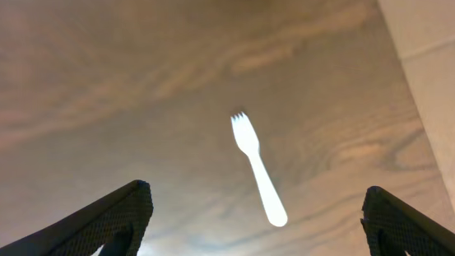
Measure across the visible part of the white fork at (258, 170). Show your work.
Actual span ≈ 16.6 cm
Opposite edges: (236, 115), (282, 226)
Apparent span = √((282 - 236)² + (226 - 115)²) = 120 px
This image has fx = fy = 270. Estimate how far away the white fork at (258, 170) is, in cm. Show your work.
Distance = focal length × actual span / apparent span = 270 × 16.6 / 120 = 37.4 cm
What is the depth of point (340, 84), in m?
0.41
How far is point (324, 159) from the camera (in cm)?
38.9
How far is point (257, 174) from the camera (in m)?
0.36
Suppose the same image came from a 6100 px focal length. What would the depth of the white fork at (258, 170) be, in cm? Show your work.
Distance = focal length × actual span / apparent span = 6100 × 16.6 / 120 = 843.8 cm
